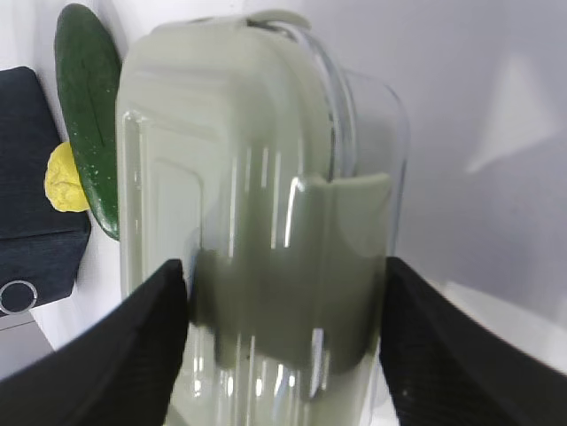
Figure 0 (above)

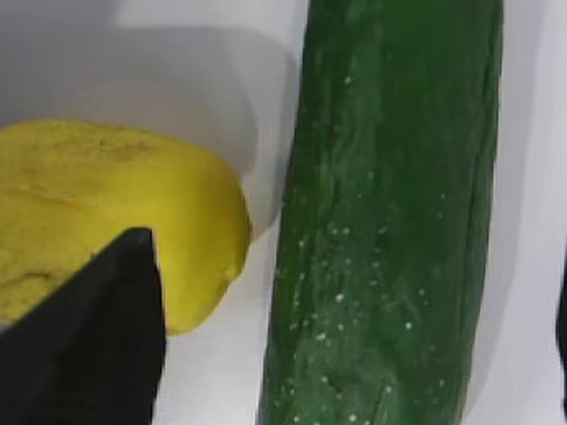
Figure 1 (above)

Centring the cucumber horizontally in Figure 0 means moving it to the right.
